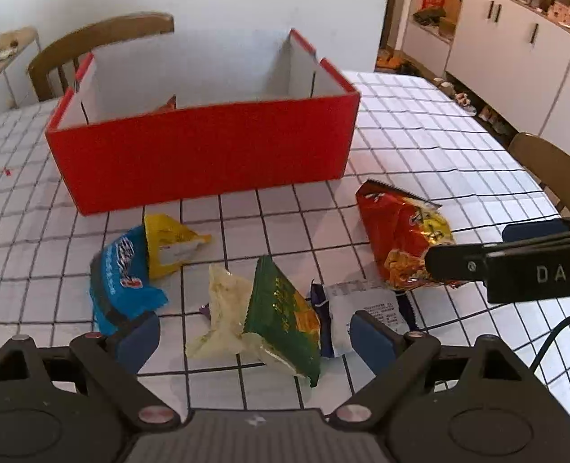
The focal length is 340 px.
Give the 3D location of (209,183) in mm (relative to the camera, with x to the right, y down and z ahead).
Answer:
(-72, -46, 316)

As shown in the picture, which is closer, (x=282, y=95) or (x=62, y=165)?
(x=62, y=165)

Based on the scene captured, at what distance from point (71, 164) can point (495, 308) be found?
41.1 cm

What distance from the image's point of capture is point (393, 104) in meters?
0.498

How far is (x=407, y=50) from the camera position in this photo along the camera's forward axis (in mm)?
2584

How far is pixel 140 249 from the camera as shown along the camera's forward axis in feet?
0.788

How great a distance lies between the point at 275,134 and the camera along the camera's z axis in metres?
0.285

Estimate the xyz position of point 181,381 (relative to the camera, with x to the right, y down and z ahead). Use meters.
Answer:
(-0.071, 0.106, 0.212)

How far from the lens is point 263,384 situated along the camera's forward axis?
218 mm

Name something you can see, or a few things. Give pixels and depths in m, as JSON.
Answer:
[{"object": "red box", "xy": [205, 151], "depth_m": 0.281}, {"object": "green packet", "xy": [282, 322], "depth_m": 0.181}, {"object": "blue packet", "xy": [122, 282], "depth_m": 0.213}, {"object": "red packet", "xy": [403, 237], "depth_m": 0.242}, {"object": "checked tablecloth", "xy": [416, 151], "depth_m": 0.417}]

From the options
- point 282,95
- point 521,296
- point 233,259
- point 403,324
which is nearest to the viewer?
point 521,296

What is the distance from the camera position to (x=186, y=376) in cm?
21.5

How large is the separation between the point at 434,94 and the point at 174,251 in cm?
55.1

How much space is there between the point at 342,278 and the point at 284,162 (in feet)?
0.405

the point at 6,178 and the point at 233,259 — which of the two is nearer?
the point at 233,259

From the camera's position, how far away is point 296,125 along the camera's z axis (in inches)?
11.14

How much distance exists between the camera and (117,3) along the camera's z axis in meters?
0.806

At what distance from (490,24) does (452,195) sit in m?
2.236
